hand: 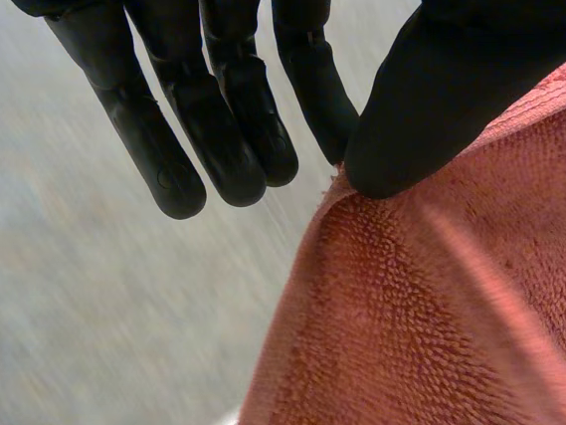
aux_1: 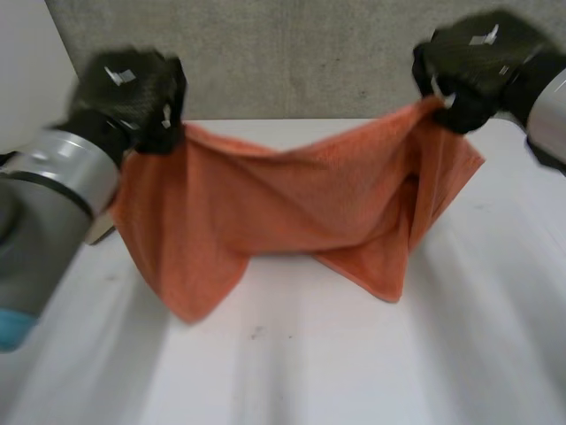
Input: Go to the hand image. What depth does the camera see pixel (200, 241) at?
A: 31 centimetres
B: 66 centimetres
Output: B
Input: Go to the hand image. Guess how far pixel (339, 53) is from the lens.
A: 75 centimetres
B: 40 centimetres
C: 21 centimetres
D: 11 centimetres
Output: A
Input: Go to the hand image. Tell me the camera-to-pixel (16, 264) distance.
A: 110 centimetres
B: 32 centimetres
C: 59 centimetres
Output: C
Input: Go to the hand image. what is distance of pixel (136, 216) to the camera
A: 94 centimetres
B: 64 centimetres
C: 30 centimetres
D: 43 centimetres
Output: B
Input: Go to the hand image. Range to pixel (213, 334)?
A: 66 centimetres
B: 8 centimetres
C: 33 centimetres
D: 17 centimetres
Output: A
